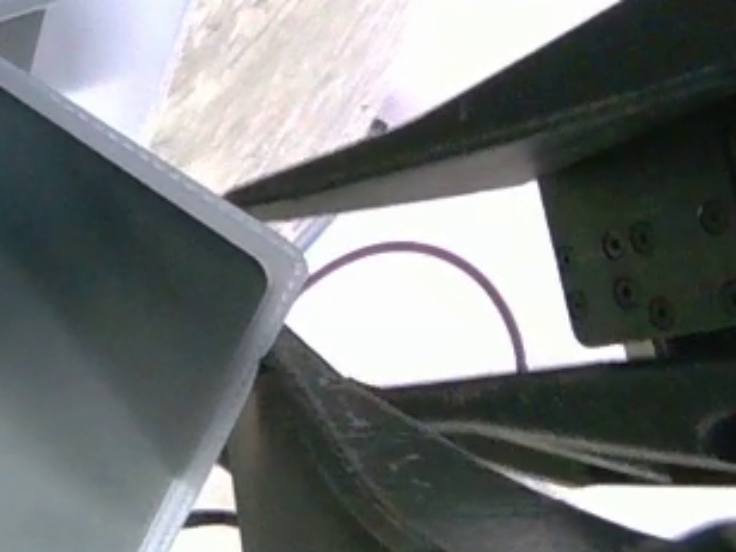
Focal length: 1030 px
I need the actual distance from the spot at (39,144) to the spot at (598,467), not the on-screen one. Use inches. roughly 4.8 inches
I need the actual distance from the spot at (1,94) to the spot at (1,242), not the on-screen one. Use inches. roughly 0.8 inches
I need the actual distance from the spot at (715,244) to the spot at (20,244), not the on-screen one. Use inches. roughly 5.0 inches
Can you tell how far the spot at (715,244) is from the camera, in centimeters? roughly 20.4 centimeters
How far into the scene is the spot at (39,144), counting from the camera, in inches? roughly 5.0 inches
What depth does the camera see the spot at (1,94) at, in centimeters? roughly 12.7 centimeters
